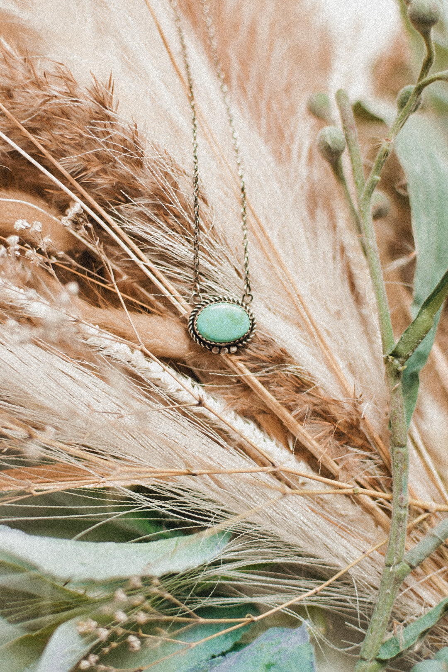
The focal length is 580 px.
The oval pendant at (222, 324) sits 16.5 centimetres from the camera.
From the lens, the silver bezel setting at (214, 343) is about 16.7 centimetres away.
The image puts the green-blue gemstone at (223, 322) at a depth of 16.5 centimetres.
As the crow flies, the silver bezel setting at (214, 343) to the oval pendant at (222, 324) is 0.6 centimetres.
In camera coordinates, pixel (175, 434) has a depth of 16.2 centimetres.
In this image, the depth of pixel (295, 141) is roughly 20.8 centimetres.
